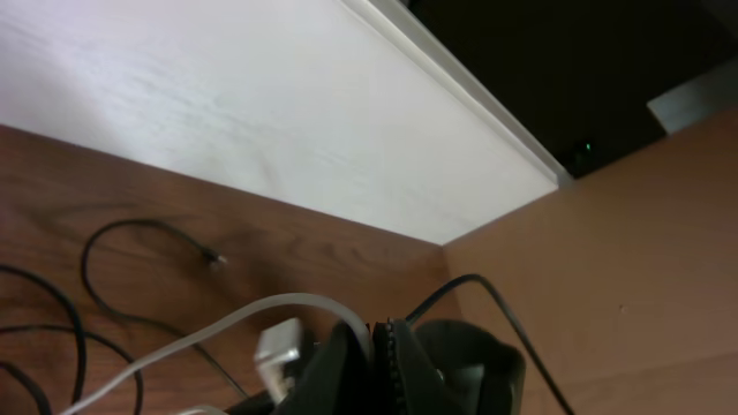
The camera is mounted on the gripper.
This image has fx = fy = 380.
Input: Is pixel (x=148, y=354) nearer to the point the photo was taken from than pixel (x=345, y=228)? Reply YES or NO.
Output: YES.
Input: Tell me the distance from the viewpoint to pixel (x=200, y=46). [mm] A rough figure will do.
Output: 383mm.
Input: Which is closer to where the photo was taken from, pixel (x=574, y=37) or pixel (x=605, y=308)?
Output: Pixel (x=574, y=37).
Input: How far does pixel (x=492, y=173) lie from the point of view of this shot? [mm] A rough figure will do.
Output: 770mm.
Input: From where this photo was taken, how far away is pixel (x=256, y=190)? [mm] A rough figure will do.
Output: 643mm.
